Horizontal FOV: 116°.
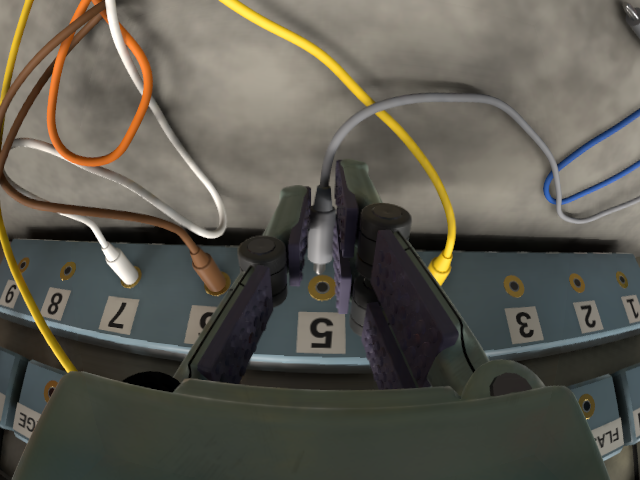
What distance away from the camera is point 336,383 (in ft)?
0.58

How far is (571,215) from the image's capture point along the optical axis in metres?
0.19

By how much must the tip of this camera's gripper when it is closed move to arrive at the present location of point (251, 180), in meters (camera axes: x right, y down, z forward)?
(-0.040, -0.027, 0.047)

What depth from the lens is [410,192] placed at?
7.16 inches

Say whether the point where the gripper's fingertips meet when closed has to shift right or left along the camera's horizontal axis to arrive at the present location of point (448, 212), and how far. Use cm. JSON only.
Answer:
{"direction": "right", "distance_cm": 5.8}

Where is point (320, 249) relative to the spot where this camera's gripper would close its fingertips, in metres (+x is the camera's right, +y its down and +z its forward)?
(-0.001, 0.012, 0.014)

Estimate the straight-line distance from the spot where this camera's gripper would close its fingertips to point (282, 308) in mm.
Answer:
69

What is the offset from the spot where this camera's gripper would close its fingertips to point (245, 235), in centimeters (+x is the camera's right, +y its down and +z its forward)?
(-5.4, 0.4, 9.0)

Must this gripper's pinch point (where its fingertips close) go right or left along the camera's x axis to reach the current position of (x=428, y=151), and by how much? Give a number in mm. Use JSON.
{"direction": "right", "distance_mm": 56}

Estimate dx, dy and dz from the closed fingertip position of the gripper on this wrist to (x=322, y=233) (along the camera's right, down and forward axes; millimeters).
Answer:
(0, 4, 10)

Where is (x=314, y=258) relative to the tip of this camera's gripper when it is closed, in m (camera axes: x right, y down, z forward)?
(-0.003, 0.016, 0.017)

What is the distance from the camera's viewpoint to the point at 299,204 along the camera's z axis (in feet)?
0.40

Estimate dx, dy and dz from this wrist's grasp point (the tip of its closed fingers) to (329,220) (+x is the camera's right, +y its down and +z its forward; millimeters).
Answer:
(3, -1, 8)

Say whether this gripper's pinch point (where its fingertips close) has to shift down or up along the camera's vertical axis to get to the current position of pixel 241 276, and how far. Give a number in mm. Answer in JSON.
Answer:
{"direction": "down", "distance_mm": 18}

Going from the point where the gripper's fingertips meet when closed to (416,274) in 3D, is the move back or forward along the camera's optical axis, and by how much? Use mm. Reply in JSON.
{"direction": "back", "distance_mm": 64}

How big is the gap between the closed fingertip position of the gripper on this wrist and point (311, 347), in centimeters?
7.2

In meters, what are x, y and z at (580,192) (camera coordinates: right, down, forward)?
(0.181, -0.033, 0.167)

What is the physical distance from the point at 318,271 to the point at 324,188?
43 millimetres
